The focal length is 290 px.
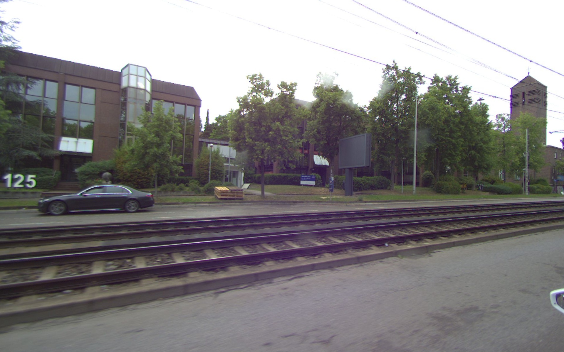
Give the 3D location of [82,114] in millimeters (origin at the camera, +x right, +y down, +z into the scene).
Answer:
(-19023, -5800, 27343)

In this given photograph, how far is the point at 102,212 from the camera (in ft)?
47.9

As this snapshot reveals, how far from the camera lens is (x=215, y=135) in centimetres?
4507

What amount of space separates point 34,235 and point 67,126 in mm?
29667

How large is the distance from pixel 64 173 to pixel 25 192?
11.8m

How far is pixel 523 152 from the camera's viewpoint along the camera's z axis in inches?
2136

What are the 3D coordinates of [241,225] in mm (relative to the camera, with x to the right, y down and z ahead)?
(-1295, 1390, 8794)

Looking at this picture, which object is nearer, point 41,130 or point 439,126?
point 41,130

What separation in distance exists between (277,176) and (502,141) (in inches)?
1584

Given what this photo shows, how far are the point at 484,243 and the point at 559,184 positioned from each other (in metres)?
66.8

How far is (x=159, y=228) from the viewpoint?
301 inches

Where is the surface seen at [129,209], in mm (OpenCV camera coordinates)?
(-8360, 1655, 15628)

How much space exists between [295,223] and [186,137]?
30.9m

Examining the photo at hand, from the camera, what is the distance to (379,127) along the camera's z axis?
33503 mm

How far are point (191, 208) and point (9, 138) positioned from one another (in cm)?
1739

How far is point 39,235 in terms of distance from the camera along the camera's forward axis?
6.41m

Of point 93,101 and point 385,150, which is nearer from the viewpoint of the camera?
point 93,101

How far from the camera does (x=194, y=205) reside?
18.5 m

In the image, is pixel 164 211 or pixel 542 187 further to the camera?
pixel 542 187

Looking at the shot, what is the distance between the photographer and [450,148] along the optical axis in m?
36.7

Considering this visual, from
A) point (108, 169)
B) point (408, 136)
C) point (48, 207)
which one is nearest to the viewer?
point (48, 207)

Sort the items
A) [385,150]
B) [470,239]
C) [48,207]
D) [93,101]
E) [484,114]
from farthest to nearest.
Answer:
[484,114], [385,150], [93,101], [48,207], [470,239]

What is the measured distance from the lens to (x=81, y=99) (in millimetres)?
31251
